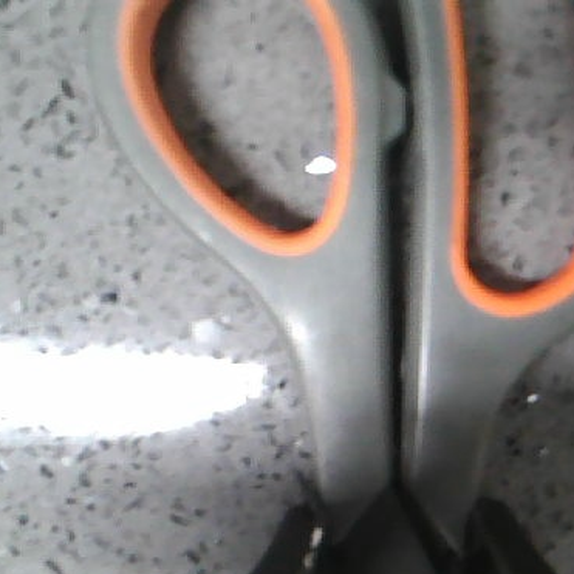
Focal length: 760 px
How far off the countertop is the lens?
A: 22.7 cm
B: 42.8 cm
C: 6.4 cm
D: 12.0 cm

D

